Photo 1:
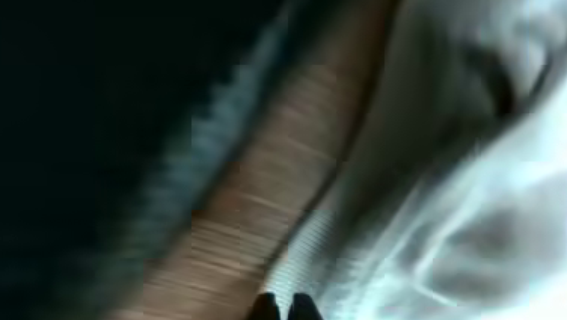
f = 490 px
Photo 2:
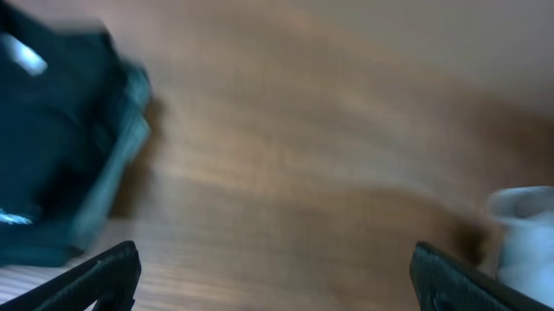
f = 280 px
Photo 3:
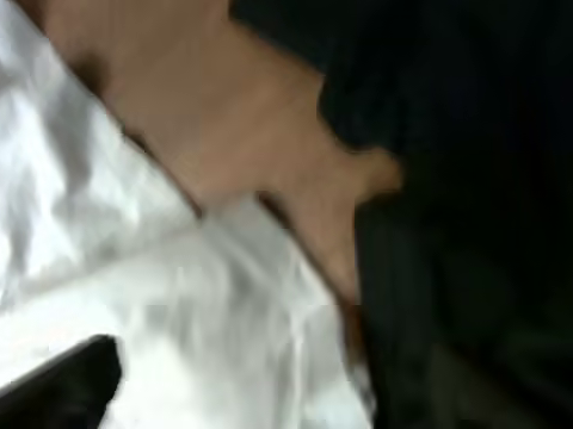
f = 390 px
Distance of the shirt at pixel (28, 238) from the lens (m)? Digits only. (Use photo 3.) 0.249
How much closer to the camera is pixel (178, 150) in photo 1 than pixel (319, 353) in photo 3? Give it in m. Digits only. 0.089
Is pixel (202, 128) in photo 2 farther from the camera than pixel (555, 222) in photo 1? Yes.
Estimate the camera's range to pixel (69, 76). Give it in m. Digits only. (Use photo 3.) 0.223
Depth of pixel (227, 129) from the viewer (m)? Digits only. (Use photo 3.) 0.190
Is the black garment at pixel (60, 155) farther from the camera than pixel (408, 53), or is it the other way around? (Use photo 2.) pixel (408, 53)
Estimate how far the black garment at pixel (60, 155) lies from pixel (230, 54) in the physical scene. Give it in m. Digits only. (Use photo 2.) 0.311
